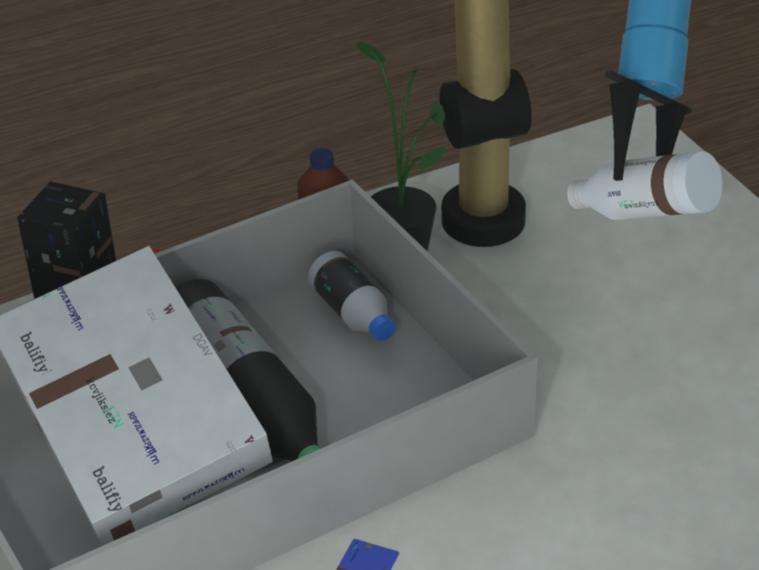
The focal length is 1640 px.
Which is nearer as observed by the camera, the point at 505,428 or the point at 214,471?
the point at 214,471

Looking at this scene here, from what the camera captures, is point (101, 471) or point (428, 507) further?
point (428, 507)

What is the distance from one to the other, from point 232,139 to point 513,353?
7.356 feet

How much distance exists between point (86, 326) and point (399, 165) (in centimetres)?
47.6

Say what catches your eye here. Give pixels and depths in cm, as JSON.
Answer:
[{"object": "box", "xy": [130, 396], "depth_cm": 172.3}]

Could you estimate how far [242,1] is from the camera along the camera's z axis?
14.731 feet

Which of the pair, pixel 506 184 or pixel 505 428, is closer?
pixel 505 428

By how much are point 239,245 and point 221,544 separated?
0.455 meters

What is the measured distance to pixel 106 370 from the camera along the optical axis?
1.745 metres

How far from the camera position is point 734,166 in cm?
382.8

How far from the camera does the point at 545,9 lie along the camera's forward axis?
441.1 centimetres

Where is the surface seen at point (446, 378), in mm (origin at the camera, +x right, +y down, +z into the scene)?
(79, 110, 1951)

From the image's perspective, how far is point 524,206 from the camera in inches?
85.20

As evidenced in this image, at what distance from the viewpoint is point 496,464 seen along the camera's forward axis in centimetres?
184.6

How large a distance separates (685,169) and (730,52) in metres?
2.741

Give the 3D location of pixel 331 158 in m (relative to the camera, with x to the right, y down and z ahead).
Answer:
(-0.060, -0.158, 2.063)

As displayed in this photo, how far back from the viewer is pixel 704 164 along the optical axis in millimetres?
1605

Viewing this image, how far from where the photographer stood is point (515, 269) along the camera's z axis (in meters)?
2.114
